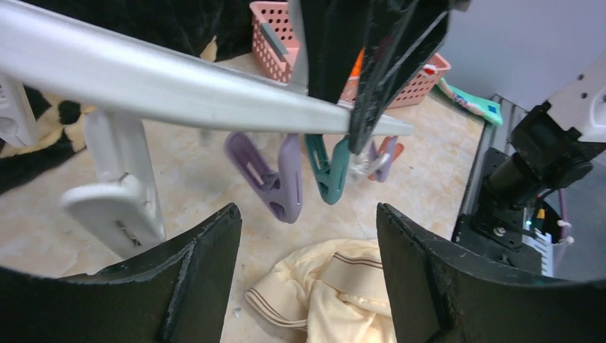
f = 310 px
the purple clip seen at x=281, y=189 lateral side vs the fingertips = Left.
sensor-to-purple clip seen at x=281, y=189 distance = 14.0 cm.
